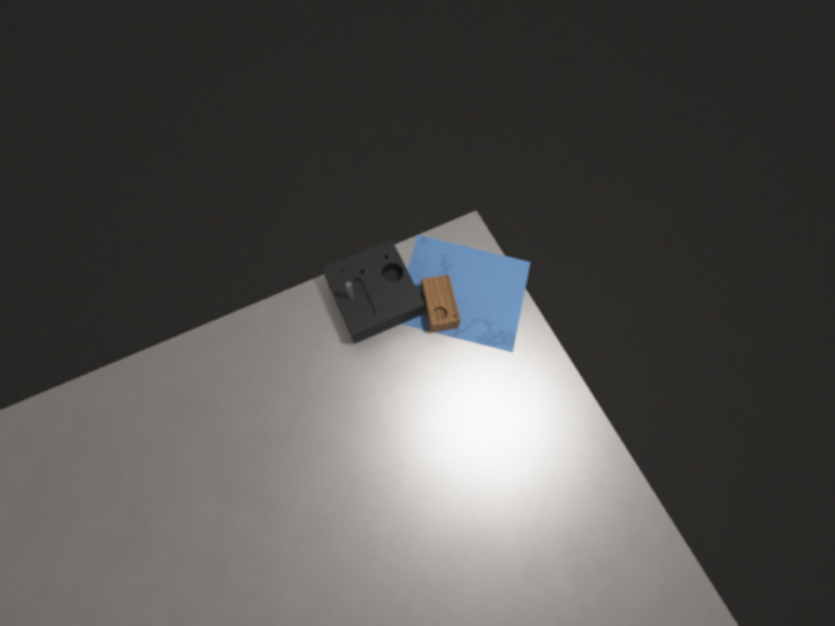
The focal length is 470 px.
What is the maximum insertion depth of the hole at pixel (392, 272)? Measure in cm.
3.3
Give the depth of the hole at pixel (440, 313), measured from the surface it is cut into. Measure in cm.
1.4
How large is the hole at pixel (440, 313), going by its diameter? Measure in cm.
2.9
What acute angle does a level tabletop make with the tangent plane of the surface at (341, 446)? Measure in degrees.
0
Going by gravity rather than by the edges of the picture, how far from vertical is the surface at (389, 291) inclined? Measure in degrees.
90
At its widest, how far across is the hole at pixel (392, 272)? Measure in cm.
4.4
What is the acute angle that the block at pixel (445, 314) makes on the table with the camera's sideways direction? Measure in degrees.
79
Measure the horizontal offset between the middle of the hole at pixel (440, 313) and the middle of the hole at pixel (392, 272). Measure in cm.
12.6
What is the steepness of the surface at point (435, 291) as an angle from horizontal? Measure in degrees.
0
